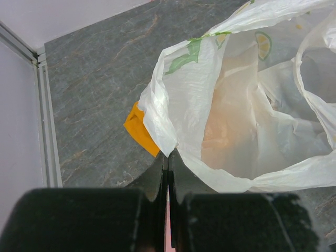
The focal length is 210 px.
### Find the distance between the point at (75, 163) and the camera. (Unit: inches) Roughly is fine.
18 in

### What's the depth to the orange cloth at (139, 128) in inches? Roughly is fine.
18 in

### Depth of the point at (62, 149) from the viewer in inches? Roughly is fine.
19 in

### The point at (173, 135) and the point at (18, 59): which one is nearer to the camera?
The point at (173, 135)

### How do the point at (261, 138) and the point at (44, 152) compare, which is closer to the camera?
The point at (261, 138)

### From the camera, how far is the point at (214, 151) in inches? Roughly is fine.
15 in

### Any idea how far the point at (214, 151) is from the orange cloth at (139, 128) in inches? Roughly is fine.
7 in

